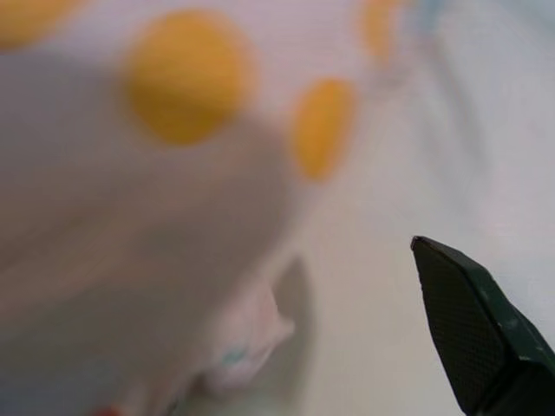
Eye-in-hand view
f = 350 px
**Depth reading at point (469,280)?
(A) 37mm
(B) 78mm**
B

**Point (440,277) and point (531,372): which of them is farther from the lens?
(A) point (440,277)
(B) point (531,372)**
A

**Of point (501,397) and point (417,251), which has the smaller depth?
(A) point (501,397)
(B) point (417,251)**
A

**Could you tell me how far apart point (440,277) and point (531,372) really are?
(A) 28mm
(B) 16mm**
A

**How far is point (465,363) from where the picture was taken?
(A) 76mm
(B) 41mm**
A

